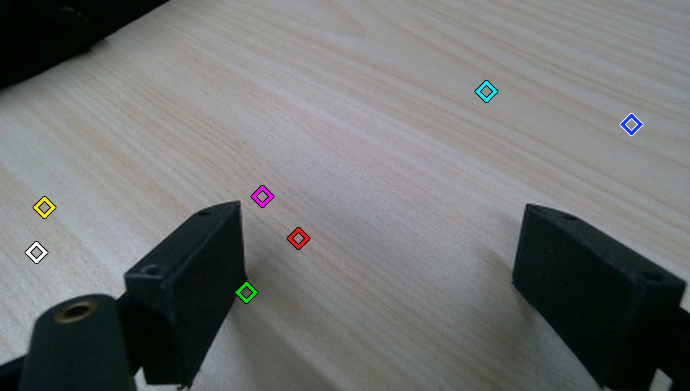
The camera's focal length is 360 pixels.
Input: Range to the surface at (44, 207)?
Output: The surface at (44, 207) sits about 11.1 cm away.
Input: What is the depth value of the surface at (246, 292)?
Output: 10.0 cm or so.
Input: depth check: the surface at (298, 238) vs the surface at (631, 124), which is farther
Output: The surface at (631, 124) is more distant.
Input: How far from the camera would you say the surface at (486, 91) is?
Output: Estimated at 13.9 cm.
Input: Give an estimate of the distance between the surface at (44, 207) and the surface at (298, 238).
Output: That's roughly 8.1 cm.
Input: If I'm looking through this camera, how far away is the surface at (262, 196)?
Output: It's 11.5 cm away.
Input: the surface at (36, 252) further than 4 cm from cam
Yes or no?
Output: Yes
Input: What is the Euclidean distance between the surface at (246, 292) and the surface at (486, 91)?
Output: Estimated: 11.4 cm.
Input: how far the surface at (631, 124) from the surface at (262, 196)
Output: The distance is about 13.7 cm.
